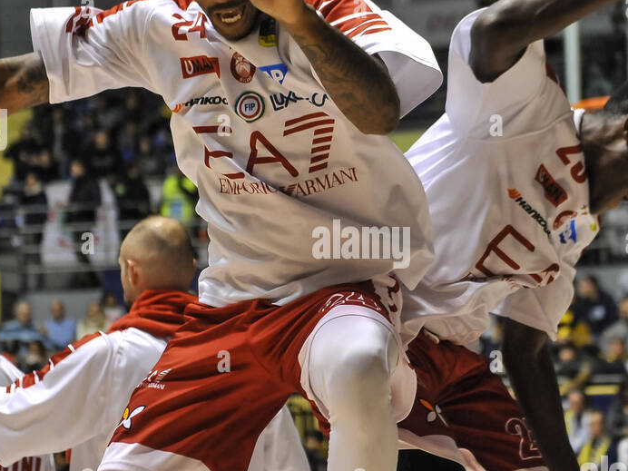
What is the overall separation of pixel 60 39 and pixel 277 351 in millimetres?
989

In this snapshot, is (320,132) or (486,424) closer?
(320,132)

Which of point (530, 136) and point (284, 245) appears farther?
point (530, 136)

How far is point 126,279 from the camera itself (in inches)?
151

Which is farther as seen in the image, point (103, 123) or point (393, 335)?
point (103, 123)

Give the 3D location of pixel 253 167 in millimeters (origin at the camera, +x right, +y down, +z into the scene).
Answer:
(-143, -161, 2964)

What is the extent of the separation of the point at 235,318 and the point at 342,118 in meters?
0.53

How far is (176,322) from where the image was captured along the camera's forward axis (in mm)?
3618

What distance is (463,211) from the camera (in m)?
3.58

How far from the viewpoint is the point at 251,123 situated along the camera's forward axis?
2.94m

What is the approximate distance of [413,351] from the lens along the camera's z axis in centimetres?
348

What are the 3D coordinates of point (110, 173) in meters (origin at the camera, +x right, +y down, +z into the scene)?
(-2.92, -0.88, 17.96)

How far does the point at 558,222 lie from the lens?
3.67m

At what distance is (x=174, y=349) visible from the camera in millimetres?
3012

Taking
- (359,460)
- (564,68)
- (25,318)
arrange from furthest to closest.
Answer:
(564,68), (25,318), (359,460)

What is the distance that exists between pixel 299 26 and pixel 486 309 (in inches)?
52.5

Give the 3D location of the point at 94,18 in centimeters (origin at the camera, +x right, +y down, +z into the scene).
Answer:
(-55, -55, 318)

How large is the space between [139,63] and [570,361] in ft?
33.4

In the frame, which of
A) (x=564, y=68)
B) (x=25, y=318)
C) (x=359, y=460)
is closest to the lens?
(x=359, y=460)

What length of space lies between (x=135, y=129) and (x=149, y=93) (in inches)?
28.9

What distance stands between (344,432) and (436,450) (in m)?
0.87

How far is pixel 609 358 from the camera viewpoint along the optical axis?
42.0 ft

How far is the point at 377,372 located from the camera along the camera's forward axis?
8.54 ft
